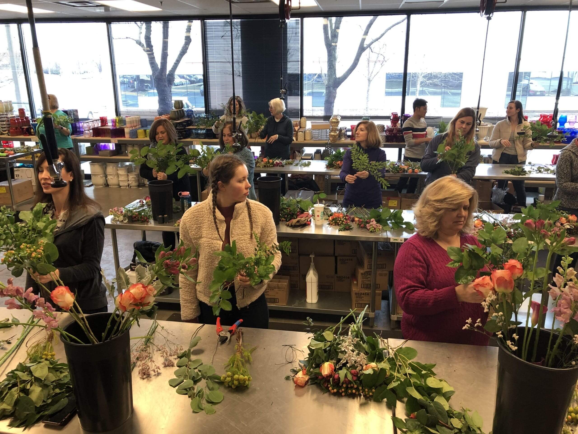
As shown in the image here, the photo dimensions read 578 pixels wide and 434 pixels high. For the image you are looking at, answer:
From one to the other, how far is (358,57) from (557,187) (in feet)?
15.8

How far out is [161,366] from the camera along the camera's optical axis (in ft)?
5.37

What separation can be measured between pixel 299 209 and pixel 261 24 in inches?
211

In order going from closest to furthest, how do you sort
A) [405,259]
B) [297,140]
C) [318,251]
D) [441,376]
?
[441,376] < [405,259] < [318,251] < [297,140]

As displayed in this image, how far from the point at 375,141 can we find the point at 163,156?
185 centimetres

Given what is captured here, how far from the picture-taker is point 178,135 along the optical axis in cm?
773

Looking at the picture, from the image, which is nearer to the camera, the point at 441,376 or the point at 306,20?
the point at 441,376

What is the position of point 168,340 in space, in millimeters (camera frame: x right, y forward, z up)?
(-478, 1779, -490)

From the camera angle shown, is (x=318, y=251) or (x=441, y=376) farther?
(x=318, y=251)

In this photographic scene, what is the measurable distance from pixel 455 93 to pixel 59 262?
731 centimetres

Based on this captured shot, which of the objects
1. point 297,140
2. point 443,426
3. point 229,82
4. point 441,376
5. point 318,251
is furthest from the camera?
point 229,82

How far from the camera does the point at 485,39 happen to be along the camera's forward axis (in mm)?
2246

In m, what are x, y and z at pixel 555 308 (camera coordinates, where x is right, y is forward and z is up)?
(0.63, 1.07, -0.22)

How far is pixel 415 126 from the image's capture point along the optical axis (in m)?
6.18

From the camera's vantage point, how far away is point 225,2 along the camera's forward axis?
670cm

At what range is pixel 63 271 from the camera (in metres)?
2.23

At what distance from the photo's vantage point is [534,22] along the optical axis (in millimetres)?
7230

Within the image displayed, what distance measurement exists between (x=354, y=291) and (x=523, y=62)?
5943mm

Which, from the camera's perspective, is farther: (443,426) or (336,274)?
(336,274)

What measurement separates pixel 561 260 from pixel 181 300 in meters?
1.77

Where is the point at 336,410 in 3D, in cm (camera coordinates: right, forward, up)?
(15, 142, -61)

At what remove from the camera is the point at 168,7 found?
7.04 m

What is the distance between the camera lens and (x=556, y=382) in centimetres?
106
